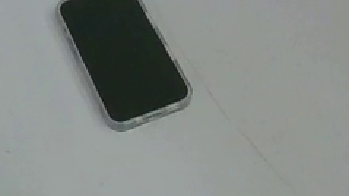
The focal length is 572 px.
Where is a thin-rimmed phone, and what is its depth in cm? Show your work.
Pixel: (125, 53)
Edges: (86, 71), (160, 36)
Size in pixels = √((160 − 86)² + (71 − 36)²) = 82 px
Real size ≈ 7.3 cm
Depth = focal length × real size / size in pixels = 572 × 7.3 / 82 = 50.9 cm
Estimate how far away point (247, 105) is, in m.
0.466
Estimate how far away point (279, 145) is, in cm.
44.5
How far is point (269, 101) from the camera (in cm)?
46.5
